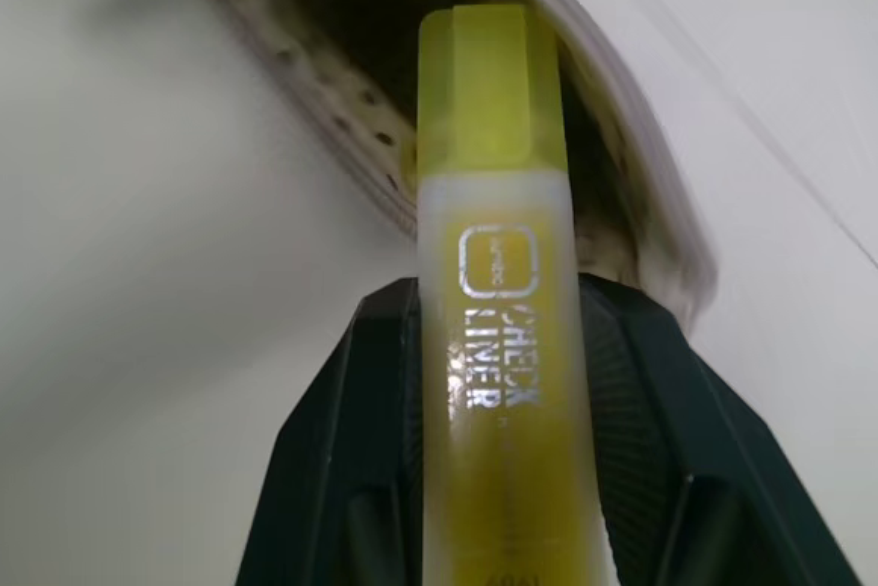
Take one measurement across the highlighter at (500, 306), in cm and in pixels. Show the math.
Real size ≈ 2.2 cm
Opposite edges: (422, 308), (578, 306)
Size in the image = sqrt((578 - 422)^2 + (308 - 306)^2) = 156 px
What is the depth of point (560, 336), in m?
0.081
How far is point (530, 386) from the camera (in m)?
0.078
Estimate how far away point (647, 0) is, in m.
0.273
